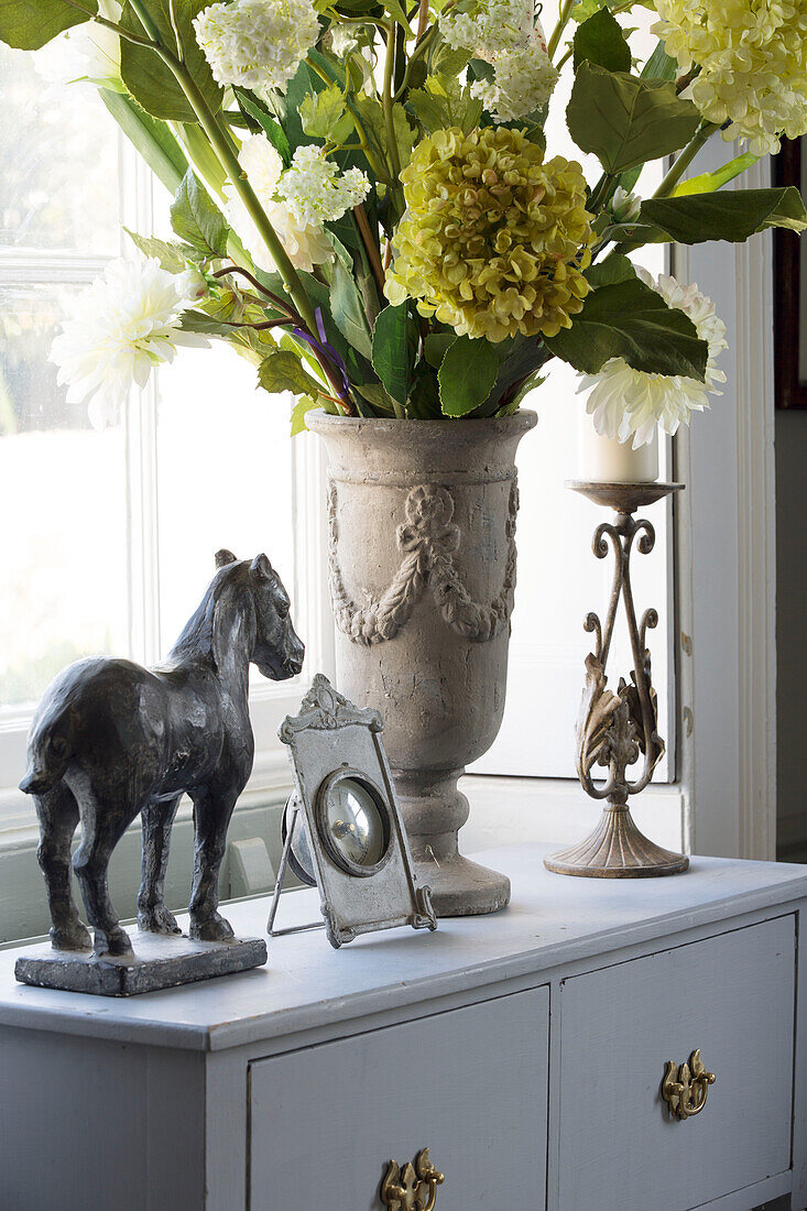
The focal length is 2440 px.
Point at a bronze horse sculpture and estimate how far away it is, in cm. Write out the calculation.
Location: (155, 754)
Edge pixels: (57, 947), (261, 555)
Span in the image = √((261 − 57)² + (947 − 555)²) = 442 px
Physical span ≈ 29.8 cm
Depth = focal length × physical span / span in the image = 2440 × 29.8 / 442 = 164.5 cm
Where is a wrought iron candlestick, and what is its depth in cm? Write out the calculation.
Location: (624, 710)
Edge pixels: (613, 876), (624, 484)
Span in the image = √((624 − 613)² + (876 − 484)²) = 392 px
Physical span ≈ 33.2 cm
Depth = focal length × physical span / span in the image = 2440 × 33.2 / 392 = 206.7 cm
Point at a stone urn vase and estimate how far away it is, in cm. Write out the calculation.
Location: (426, 612)
Edge pixels: (412, 423), (448, 913)
Span in the image = √((448 − 412)² + (913 − 423)²) = 491 px
Physical span ≈ 37.0 cm
Depth = focal length × physical span / span in the image = 2440 × 37.0 / 491 = 183.9 cm
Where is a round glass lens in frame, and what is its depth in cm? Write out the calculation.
Location: (356, 822)
Edge pixels: (339, 778), (370, 866)
Span in the image = √((370 − 339)² + (866 − 778)²) = 93 px
Physical span ≈ 6.7 cm
Depth = focal length × physical span / span in the image = 2440 × 6.7 / 93 = 175.8 cm
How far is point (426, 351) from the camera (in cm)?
177.9
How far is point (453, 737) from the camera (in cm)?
183.5
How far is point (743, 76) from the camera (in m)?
1.665
